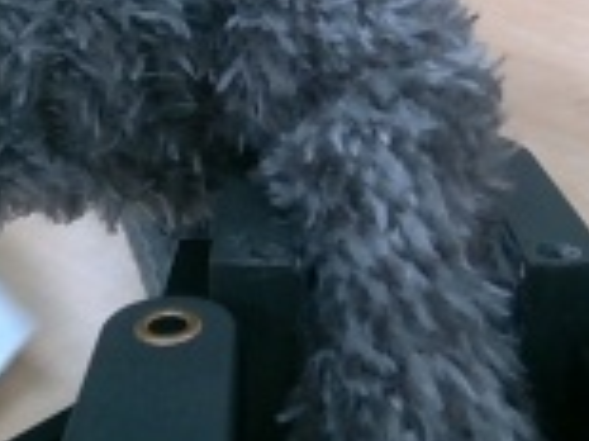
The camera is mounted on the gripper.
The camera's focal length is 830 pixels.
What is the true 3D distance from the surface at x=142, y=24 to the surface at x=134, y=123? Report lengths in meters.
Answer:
0.011 m
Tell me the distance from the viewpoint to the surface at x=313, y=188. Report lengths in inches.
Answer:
3.2 in
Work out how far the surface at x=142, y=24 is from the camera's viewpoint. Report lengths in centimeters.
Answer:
8.7 cm
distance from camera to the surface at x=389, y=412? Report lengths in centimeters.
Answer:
7.3 cm
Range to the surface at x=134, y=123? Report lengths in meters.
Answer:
0.091 m
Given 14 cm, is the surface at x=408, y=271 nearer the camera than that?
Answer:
yes
